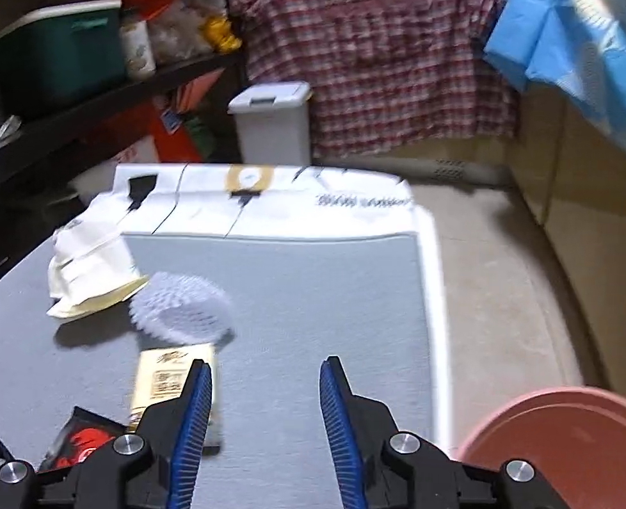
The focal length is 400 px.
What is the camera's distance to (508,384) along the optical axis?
0.599m

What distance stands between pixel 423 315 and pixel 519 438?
144 millimetres

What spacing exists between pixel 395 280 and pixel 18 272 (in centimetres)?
40.4

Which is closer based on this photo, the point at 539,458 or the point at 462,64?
the point at 539,458

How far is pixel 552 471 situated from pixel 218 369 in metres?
0.333

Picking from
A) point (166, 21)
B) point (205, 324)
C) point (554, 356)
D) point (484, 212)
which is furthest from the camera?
point (484, 212)

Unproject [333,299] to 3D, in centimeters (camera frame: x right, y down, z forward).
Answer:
(1.7, 3.7, 32.0)

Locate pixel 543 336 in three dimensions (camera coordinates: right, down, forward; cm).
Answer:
(46.6, 15.4, 67.7)

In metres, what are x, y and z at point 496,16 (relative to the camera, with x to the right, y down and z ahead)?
(0.516, -0.643, 0.840)

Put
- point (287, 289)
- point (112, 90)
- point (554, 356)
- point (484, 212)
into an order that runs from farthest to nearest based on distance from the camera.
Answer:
1. point (484, 212)
2. point (554, 356)
3. point (112, 90)
4. point (287, 289)

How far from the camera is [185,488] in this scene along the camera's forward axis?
6.7cm

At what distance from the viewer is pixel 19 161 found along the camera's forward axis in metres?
0.377

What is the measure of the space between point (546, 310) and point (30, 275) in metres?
0.908

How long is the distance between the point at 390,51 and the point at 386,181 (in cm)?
71.8

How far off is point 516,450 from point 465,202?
95.0 centimetres

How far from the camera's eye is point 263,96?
0.958m

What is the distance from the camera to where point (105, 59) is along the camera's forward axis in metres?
0.552

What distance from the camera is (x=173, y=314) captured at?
257 millimetres

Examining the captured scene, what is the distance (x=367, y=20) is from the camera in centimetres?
95.7

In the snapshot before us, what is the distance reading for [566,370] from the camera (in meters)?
0.601

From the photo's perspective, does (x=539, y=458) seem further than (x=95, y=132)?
No

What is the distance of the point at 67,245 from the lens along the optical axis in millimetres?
328

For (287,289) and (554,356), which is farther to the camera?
(554,356)
